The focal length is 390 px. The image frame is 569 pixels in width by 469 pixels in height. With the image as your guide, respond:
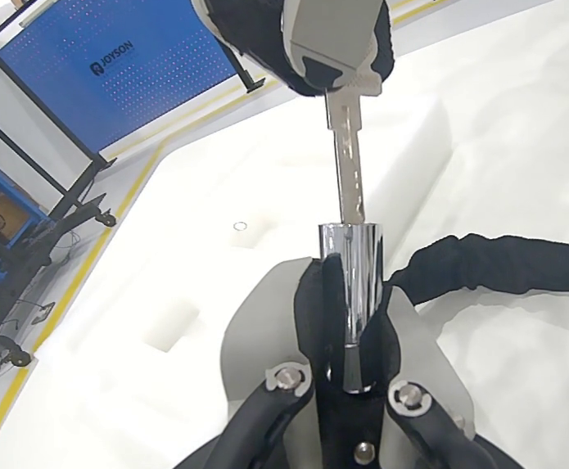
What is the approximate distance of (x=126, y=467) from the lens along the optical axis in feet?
0.775

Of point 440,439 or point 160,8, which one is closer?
point 440,439

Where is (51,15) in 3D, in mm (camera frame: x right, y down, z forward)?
(-1525, -1434, 2986)

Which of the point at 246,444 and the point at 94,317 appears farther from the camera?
the point at 94,317

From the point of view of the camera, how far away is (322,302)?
0.380 feet

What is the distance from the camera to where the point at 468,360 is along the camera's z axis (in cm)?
17.7

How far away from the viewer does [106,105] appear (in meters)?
3.369

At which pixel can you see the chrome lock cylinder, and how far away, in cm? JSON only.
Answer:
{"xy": [349, 266], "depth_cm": 11.3}

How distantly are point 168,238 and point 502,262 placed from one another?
0.265 m

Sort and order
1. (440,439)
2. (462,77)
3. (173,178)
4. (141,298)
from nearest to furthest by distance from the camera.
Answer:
(440,439) < (141,298) < (462,77) < (173,178)

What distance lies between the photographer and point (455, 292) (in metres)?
0.212

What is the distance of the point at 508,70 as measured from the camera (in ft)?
1.214

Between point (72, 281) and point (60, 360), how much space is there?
220.0 centimetres

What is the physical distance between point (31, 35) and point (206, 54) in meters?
1.200

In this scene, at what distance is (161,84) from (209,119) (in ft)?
1.476

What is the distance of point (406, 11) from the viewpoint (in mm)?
2614

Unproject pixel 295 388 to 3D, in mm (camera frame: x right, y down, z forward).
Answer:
(2, 35, 86)

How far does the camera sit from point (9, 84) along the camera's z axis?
3.259m
